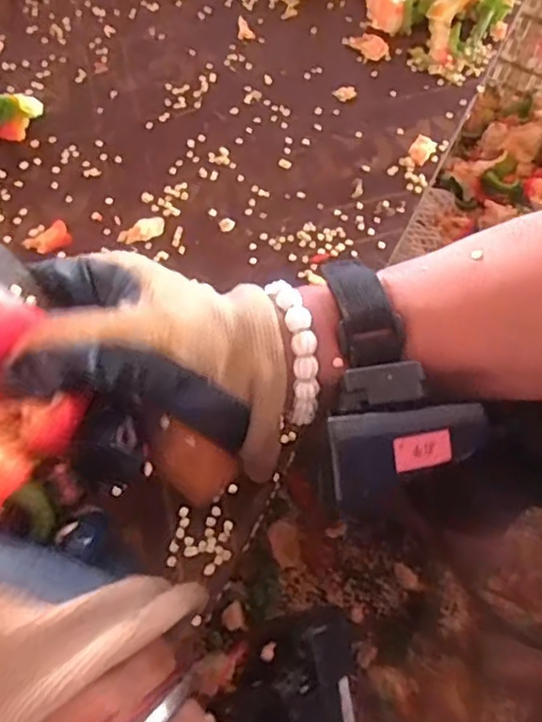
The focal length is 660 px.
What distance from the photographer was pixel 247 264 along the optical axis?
388 millimetres

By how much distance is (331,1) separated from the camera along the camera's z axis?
18.00 inches

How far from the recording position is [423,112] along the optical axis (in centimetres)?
42.2

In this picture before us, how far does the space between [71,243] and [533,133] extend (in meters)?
0.56

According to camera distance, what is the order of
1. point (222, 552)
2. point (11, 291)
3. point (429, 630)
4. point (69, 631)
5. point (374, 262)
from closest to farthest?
point (69, 631)
point (11, 291)
point (222, 552)
point (374, 262)
point (429, 630)

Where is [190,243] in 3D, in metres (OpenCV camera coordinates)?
(-0.048, -0.071, 0.391)

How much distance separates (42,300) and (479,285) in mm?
184

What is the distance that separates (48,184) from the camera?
0.41m

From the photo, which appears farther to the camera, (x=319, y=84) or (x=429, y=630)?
(x=429, y=630)

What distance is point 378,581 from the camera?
2.283 ft

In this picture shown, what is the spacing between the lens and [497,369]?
0.29 m

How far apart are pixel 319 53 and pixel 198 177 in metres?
0.13

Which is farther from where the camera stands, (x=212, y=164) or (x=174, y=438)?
(x=212, y=164)

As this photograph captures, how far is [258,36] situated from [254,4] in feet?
0.11

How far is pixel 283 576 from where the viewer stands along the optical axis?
0.69 m

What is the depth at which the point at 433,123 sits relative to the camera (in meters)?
0.42

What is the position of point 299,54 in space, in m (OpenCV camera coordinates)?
(0.020, -0.217, 0.440)

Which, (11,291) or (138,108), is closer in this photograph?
(11,291)

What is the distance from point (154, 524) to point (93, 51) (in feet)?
1.05

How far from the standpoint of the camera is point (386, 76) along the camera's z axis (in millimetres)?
434

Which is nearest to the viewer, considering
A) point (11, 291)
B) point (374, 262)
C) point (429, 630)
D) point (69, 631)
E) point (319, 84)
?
point (69, 631)

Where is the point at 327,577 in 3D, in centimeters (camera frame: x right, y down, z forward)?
(5.9, 21.5, 69.6)

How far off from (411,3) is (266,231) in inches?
7.93
